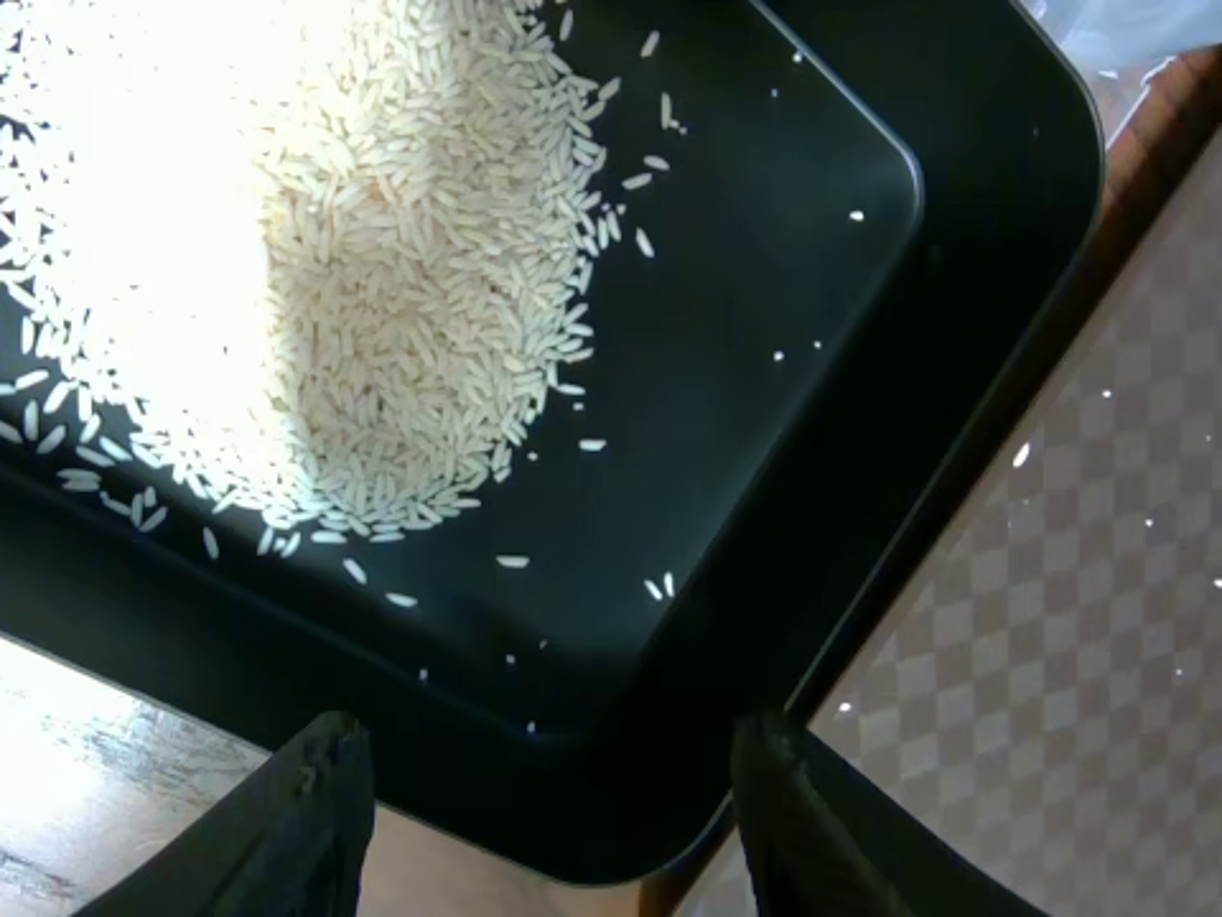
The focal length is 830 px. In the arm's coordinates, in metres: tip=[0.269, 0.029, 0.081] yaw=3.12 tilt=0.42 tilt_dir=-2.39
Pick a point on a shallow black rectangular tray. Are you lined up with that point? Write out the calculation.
Shallow black rectangular tray: pixel (757, 487)
Spot straight below the gripper: (414, 548)
Offset right in the image ≈ 0.083 m
Offset up in the image ≈ 0.010 m
Image right, in the arm's axes = (cos(yaw), sin(yaw)) = (cos(3.12), sin(3.12)) = (-1.000, 0.022)
Image up, in the arm's axes = (-sin(yaw), cos(yaw)) = (-0.022, -1.000)
Move = offset right × image right + offset up × image up = 0.083 × (-1.000, 0.022) + 0.010 × (-0.022, -1.000) = (-0.083, -0.008) m
New position = tip + move = (0.269, 0.029) + (-0.083, -0.008) = (0.186, 0.021) m
Length of the move = √((-0.083)² + (-0.008)²) = 0.083 m
Lined up (within 0.02 m)? 0.083 ≥ 0.02, so no
